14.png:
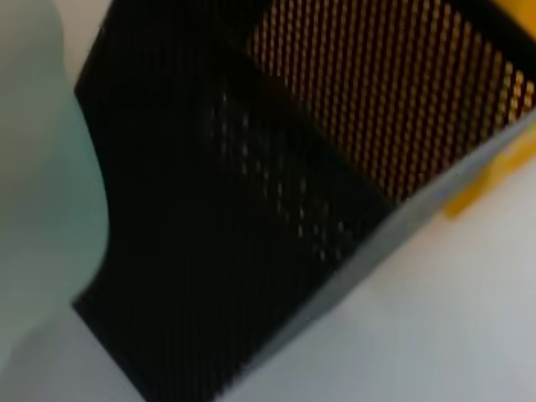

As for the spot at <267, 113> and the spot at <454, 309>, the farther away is the spot at <454, 309>.
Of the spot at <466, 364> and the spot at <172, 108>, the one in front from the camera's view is the spot at <172, 108>.
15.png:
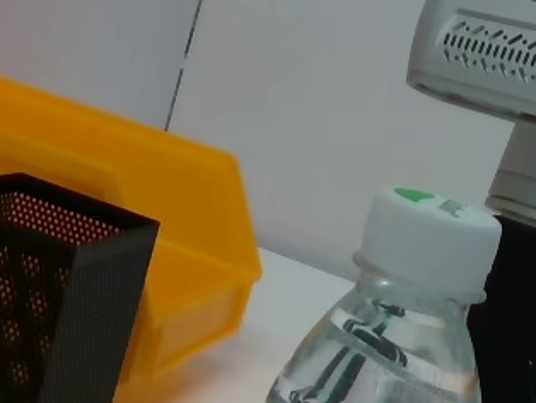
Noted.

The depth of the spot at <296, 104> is 35.5 inches.
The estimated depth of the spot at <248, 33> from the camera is 35.6 inches.
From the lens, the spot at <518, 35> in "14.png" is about 8.5 inches away.
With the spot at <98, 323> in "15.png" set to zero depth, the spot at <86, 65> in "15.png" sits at 14.3 inches.
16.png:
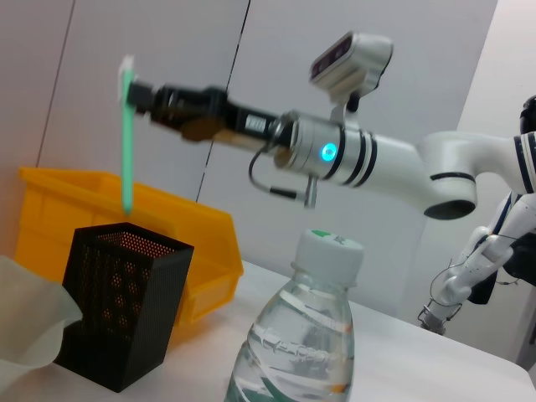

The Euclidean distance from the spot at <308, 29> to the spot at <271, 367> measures 28.9 inches.
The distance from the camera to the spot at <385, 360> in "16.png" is 24.4 inches.
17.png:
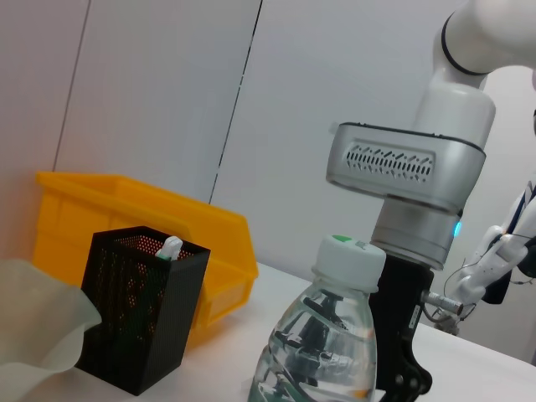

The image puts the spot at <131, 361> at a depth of 15.5 inches.
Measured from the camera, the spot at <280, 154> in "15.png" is 35.9 inches away.
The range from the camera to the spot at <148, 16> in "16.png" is 26.0 inches.
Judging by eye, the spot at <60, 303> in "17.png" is 16.1 inches from the camera.
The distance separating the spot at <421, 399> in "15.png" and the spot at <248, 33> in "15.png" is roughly 27.4 inches.
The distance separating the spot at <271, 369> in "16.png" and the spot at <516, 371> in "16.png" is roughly 24.7 inches.
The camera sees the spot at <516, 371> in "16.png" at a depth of 28.5 inches.
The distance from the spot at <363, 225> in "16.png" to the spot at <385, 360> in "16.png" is 11.1 inches.
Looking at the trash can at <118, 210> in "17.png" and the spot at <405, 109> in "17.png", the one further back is the spot at <405, 109> in "17.png".
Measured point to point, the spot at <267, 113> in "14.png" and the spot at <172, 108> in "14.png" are 1.0 inches apart.
